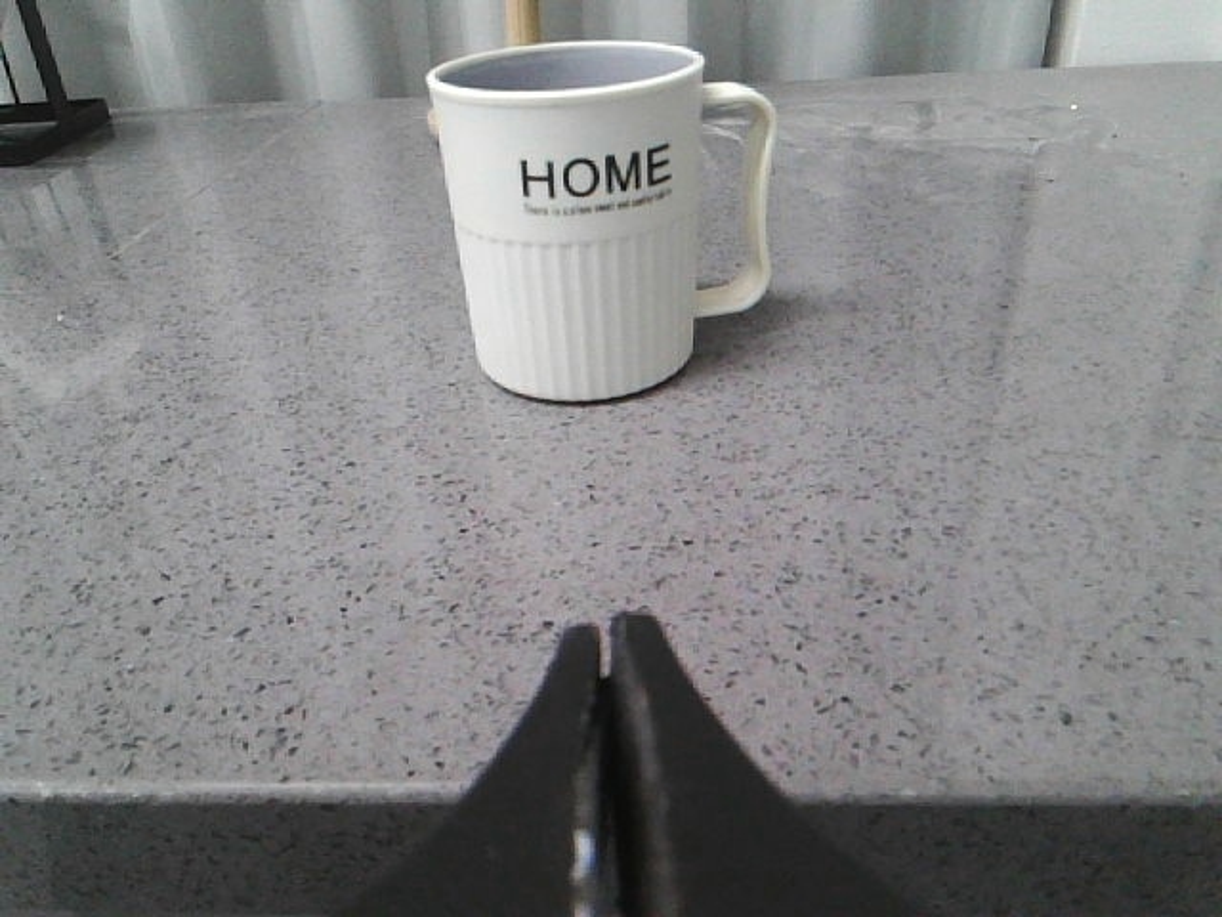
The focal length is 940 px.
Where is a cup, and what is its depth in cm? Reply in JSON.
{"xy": [583, 218], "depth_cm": 26.7}
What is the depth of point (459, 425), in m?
0.296
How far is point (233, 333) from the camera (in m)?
0.362
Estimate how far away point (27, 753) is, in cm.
19.0
